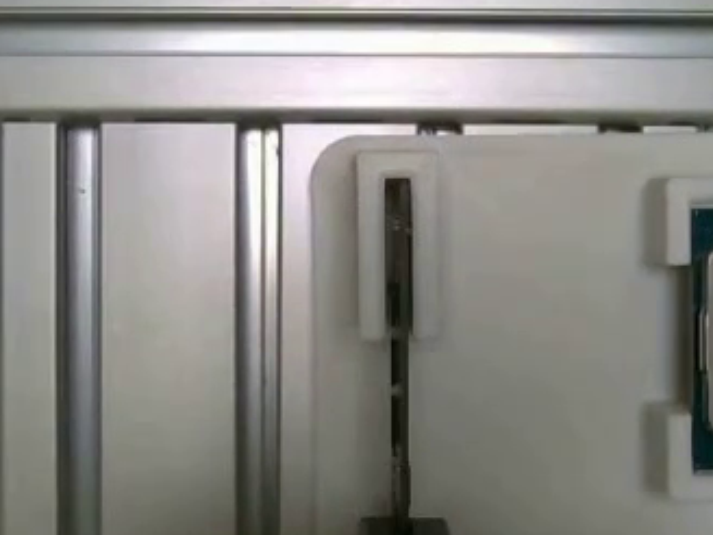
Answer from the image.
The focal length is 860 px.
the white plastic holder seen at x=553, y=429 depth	183 millimeters
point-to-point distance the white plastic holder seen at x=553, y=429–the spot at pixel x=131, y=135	111 millimeters
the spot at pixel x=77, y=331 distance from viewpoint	191 millimeters
